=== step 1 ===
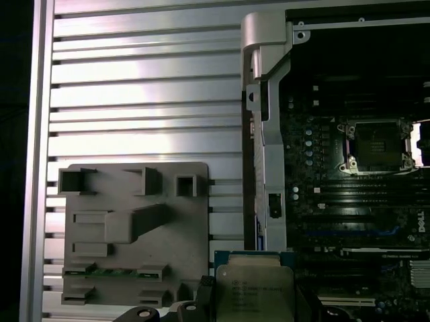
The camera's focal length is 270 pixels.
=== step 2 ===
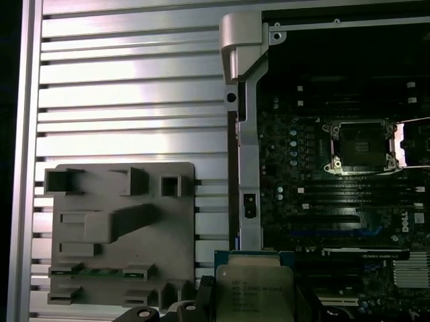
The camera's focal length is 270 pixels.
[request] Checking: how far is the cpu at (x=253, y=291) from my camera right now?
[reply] 13.7 cm.
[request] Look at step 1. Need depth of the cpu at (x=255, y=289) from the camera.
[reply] 13.8 cm.
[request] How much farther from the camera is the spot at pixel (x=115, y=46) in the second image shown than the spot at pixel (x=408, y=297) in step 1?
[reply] 9.5 cm.
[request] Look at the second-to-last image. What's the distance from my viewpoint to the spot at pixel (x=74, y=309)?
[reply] 39.1 cm.
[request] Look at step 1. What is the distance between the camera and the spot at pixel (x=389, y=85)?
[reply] 34.8 cm.
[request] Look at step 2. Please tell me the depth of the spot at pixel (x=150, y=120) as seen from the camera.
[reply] 39.9 cm.
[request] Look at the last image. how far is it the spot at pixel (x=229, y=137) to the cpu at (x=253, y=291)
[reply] 25.6 cm.
